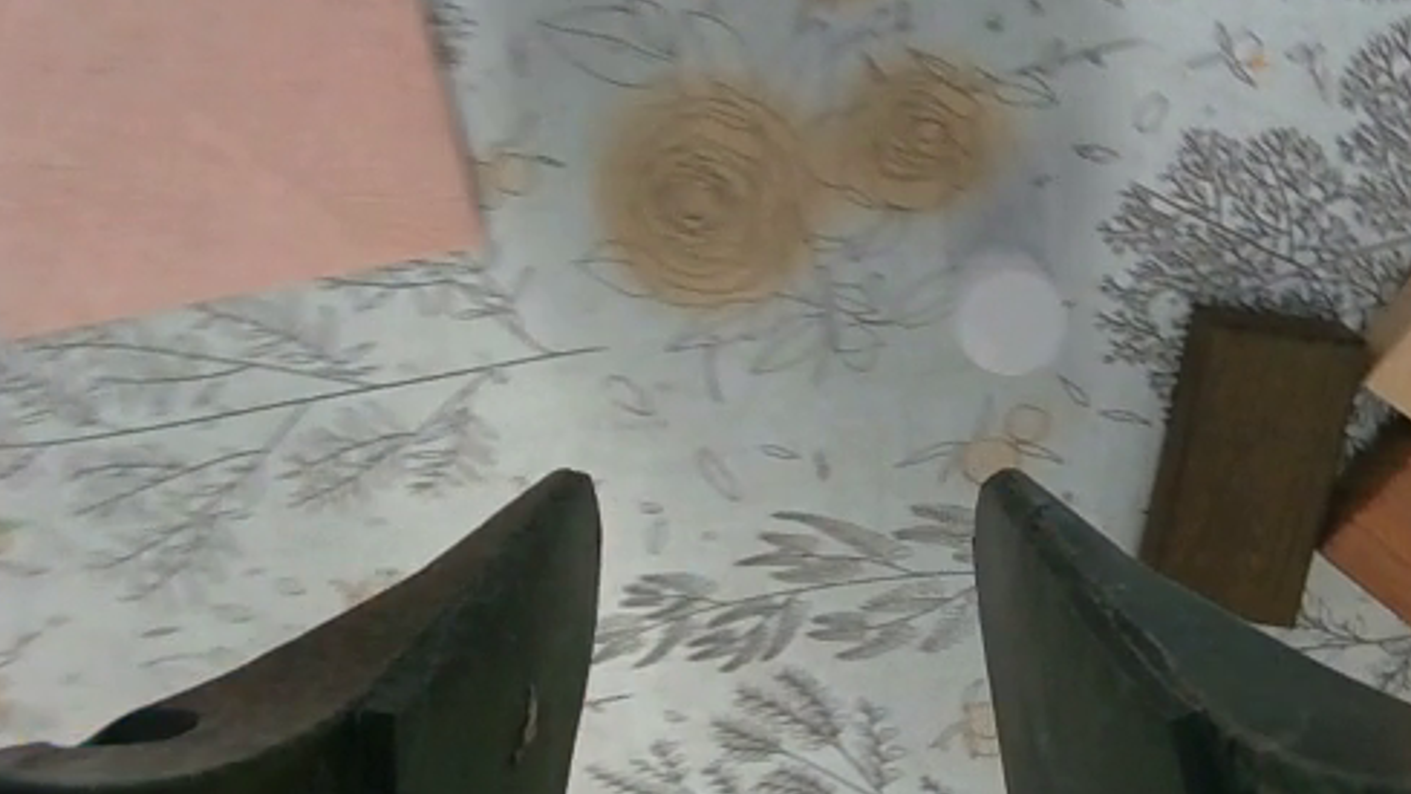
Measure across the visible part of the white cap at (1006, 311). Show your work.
Physical size ≈ 2.0 cm
Opposite edges: (956, 311), (1066, 311)
Size in the image = 1066 - 956 = 110 px
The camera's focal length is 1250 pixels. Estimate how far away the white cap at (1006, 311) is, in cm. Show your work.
Depth = focal length × physical size / size in the image = 1250 × 2.0 / 110 = 22.7 cm
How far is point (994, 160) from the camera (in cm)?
23.7
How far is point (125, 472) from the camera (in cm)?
26.8
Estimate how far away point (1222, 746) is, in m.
0.069
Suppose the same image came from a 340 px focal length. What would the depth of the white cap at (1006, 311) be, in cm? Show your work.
Depth = focal length × physical size / size in the image = 340 × 2.0 / 110 = 6.2 cm
